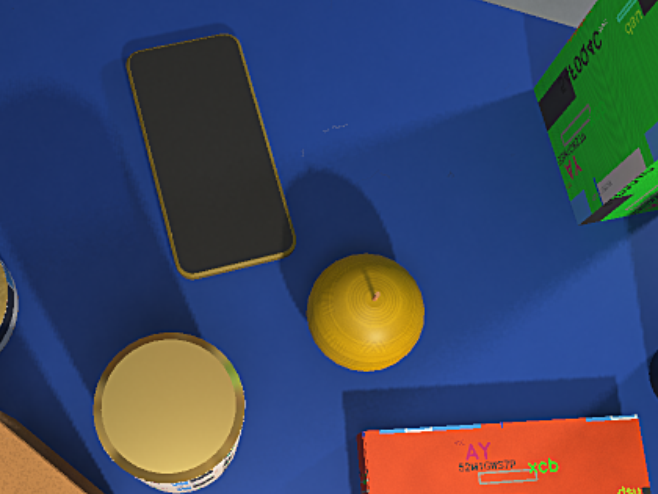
Checking: how far is the spot at pixel (575, 308) from my camera right now?
54.4 cm
Give the depth of the spot at pixel (447, 101) relative to the camera.
57.7 cm
What's the camera's distance to the phone at pixel (210, 156)?
53.6 cm
The spot at pixel (575, 308) is how far from the phone at pixel (210, 156)?
24.1 cm
How far does the camera sit from the spot at pixel (513, 468)?
48.6 cm
the spot at pixel (638, 488) further than 100 cm from cam
Write 1 for yes and 0 for no.
0
